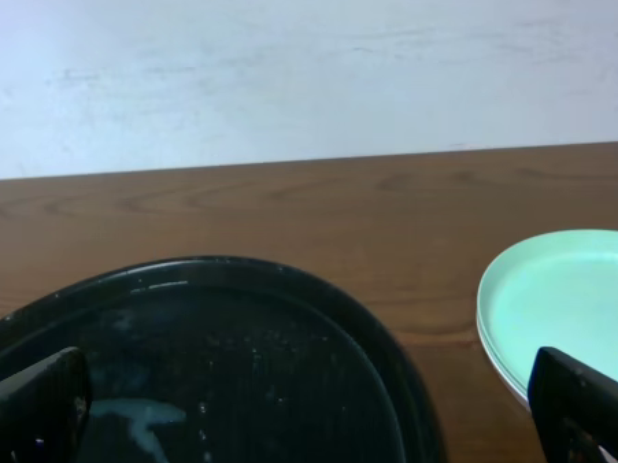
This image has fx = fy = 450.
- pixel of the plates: [609, 308]
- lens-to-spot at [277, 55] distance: 54 centimetres
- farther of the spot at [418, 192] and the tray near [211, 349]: the spot at [418, 192]
